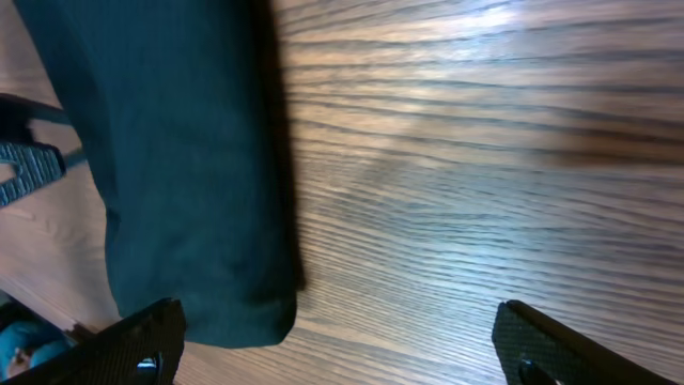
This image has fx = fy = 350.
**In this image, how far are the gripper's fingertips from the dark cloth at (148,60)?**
14.0 cm

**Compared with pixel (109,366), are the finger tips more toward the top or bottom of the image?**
top

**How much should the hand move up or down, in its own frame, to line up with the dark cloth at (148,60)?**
6.0 cm up

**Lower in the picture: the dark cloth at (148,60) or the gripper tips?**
the gripper tips

